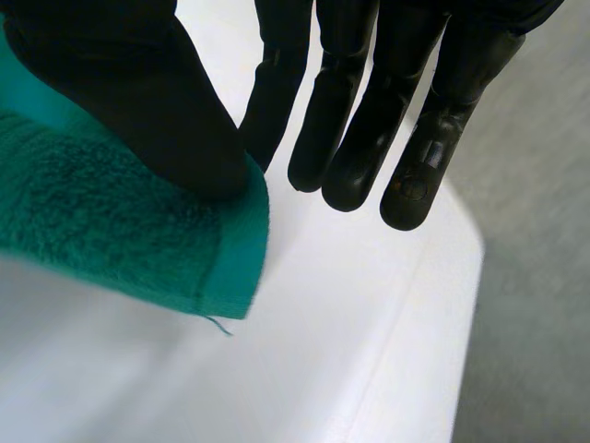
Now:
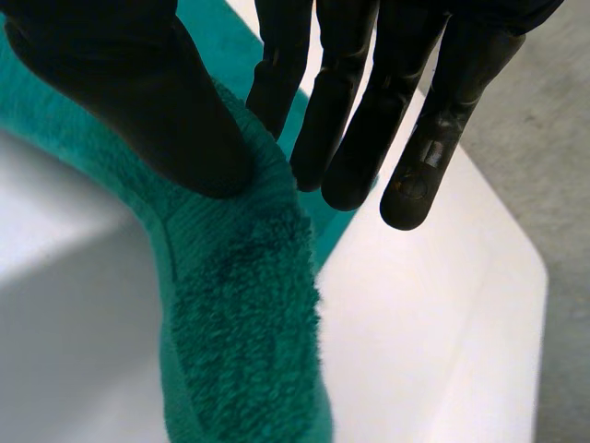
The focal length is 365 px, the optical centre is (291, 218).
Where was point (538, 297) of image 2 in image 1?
[474, 272]
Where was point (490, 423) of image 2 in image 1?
[417, 401]
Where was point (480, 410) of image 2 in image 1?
[407, 390]
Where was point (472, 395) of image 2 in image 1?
[400, 376]
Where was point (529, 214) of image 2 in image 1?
[471, 191]
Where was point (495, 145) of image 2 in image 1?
hidden
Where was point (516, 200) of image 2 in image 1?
[459, 177]
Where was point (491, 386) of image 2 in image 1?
[420, 365]
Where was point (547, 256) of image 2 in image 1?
[485, 231]
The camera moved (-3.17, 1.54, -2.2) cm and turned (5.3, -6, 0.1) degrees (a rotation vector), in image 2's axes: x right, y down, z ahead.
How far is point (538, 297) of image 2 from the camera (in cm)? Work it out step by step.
Same point in image 1: (474, 272)
Lens distortion: small
Without the rotation = (474, 272) rotated by (-5.3, 6, -0.1) degrees = (529, 311)
Disparity in y = 311 - 297 = 14 px
Pixels from centre = 311 - 218 = 93 px
Depth = (focal length * move down - pixels from centre * move ahead) / disparity = (365 * 1.54 - 93 * (-2.2)) / 14 = (562.1 - (-204.6)) / 14 = 766.7 / 14 = 54.8 cm
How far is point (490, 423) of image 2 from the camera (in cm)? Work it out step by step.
Same point in image 1: (417, 401)
Lens distortion: small
Without the rotation = (417, 401) rotated by (-5.3, 6, -0.1) degrees = (470, 455)
Disparity in y = 455 - 423 = 32 px
Pixels from centre = 455 - 218 = 237 px
Depth = (focal length * move down - pixels from centre * move ahead) / disparity = (365 * 1.54 - 237 * (-2.2)) / 32 = (562.1 - (-521.4)) / 32 = 1083.5 / 32 = 33.9 cm
